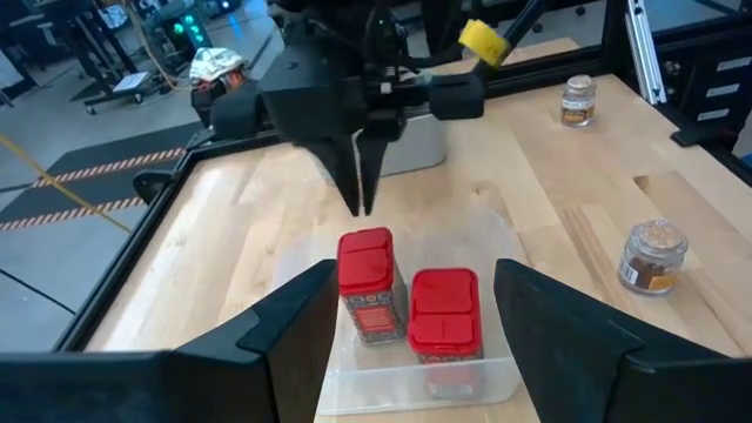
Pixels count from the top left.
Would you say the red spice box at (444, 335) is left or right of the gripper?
right
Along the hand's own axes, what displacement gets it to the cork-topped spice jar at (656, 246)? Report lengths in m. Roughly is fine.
right: 0.21, then down: 0.07, then forward: 0.17
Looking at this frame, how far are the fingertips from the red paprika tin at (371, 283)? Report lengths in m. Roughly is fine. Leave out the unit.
0.17
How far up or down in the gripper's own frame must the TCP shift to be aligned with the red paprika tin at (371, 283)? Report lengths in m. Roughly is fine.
down: 0.09
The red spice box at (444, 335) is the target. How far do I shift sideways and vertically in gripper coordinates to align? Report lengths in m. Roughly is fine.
right: 0.03, then down: 0.10
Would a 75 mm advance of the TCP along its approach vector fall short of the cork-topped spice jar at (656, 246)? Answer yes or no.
Yes
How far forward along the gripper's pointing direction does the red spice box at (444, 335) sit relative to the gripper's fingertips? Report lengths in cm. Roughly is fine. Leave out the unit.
11
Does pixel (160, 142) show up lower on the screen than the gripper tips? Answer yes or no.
No
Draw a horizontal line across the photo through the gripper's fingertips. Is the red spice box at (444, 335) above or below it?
Below
